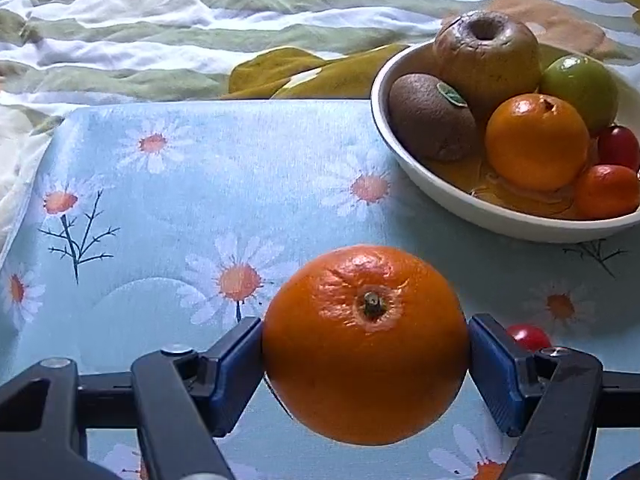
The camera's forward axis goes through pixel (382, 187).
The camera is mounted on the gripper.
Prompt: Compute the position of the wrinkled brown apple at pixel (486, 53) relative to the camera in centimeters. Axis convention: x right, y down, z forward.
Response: (7.1, -8.9, 32.0)

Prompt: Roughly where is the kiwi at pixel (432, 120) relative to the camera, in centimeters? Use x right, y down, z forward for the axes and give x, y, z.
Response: (3.7, -4.5, 30.7)

